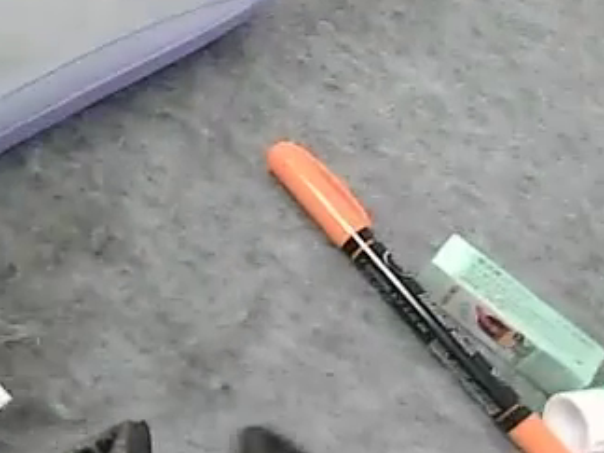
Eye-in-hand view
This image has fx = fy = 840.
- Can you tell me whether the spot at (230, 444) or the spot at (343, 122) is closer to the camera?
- the spot at (230, 444)
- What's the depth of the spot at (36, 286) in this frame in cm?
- 23 cm
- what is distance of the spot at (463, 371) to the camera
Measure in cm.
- 26 cm
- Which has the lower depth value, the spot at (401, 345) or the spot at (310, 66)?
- the spot at (401, 345)
